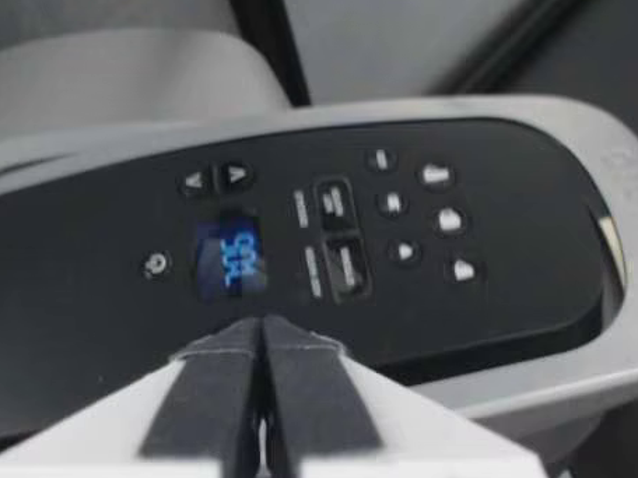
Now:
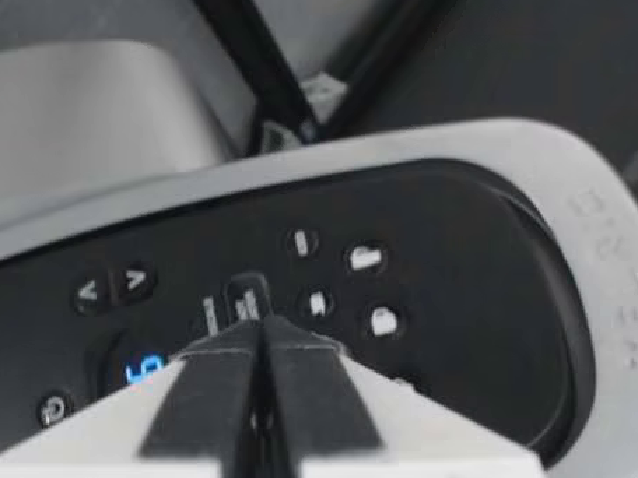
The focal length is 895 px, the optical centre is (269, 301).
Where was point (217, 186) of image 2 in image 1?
[310, 120]
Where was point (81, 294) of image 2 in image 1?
[188, 182]
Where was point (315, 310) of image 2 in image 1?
[391, 207]
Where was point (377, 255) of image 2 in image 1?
[445, 173]
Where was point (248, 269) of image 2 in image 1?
[334, 173]
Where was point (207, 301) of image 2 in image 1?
[298, 194]
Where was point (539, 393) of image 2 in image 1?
[579, 285]
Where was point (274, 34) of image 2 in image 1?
hidden
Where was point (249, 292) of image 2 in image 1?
[335, 190]
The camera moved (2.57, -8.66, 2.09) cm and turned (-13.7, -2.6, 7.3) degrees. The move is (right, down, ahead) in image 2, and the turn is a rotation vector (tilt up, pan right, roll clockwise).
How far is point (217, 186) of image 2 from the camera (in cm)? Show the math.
In image 1: (310, 120)
Lens distortion: small
Corrected for the turn = (310, 120) rotated by (13.7, 2.6, -7.3) degrees = (316, -126)
Parallax in y = -126 - 186 = -312 px
Pixels from centre = -126 - 301 = -427 px
Depth = (focal length × move down - pixels from centre × move ahead) / parallax = (895 × (-8.66) - (-427) × 2.09) / (-312) = (-7750.7 - (-892.43)) / (-312) = -6858.27 / (-312) = 22.0 cm
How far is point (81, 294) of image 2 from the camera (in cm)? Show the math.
In image 1: (188, 182)
Lens distortion: small
Corrected for the turn = (188, 182) rotated by (13.7, 2.6, -7.3) degrees = (196, -36)
Parallax in y = -36 - 294 = -330 px
Pixels from centre = -36 - 301 = -337 px
Depth = (focal length × move down - pixels from centre × move ahead) / parallax = (895 × (-8.66) - (-337) × 2.09) / (-330) = (-7750.7 - (-704.33)) / (-330) = -7046.37 / (-330) = 21.4 cm
